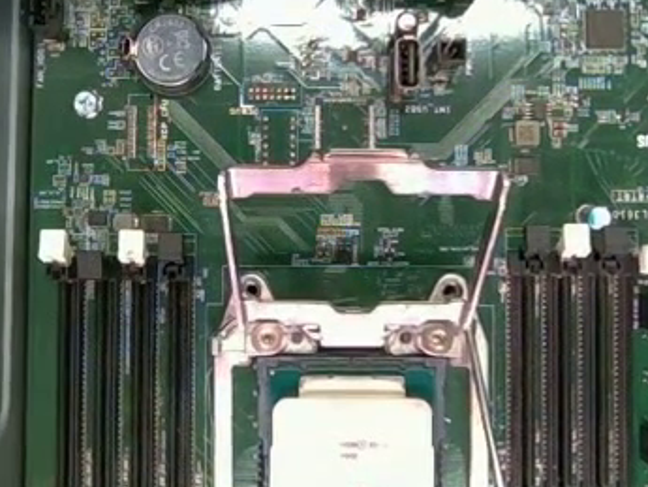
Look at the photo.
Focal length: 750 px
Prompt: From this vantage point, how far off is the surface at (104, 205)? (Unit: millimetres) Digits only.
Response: 208

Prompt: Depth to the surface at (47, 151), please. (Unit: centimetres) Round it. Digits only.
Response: 21

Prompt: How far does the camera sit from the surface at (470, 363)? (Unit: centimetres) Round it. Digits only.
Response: 21

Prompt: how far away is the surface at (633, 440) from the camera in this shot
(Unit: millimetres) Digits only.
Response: 202

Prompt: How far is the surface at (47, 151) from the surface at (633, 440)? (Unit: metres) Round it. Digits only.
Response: 0.18

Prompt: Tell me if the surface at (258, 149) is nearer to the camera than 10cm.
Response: No

